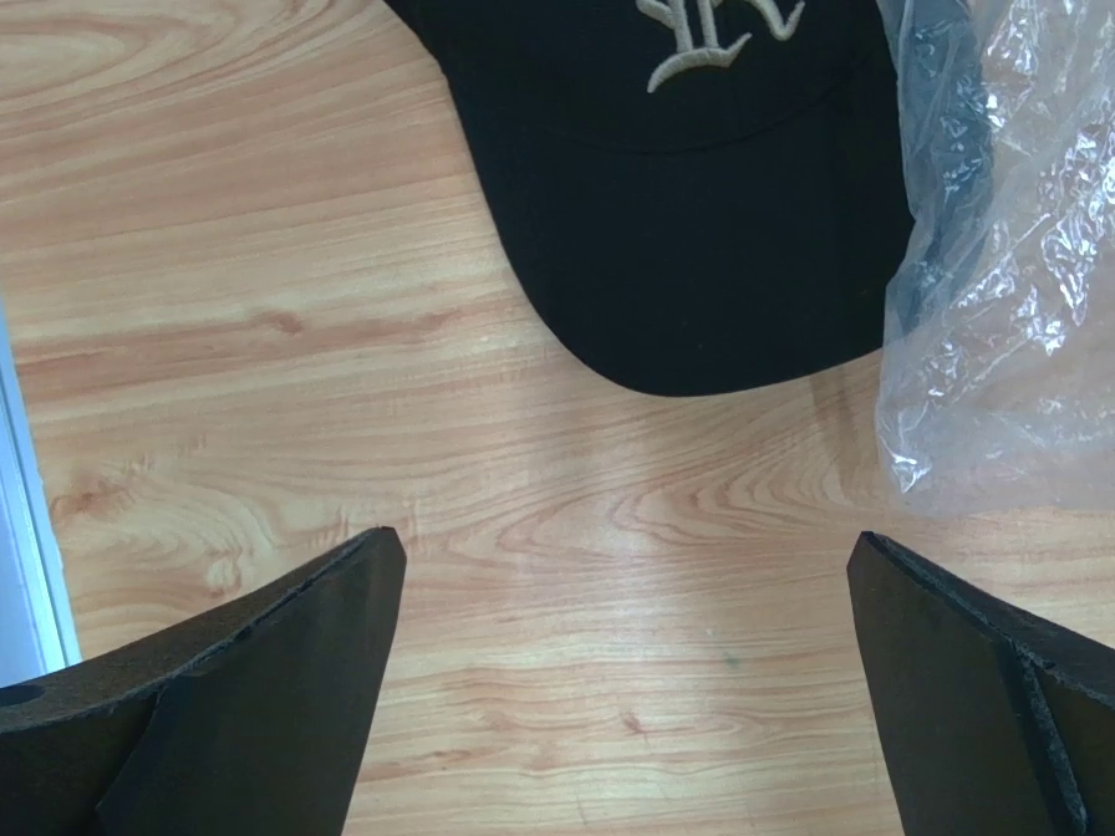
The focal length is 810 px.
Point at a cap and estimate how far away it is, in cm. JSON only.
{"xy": [681, 122], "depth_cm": 23.3}
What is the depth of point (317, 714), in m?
0.11
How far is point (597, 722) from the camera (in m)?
0.31
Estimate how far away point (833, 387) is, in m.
0.28
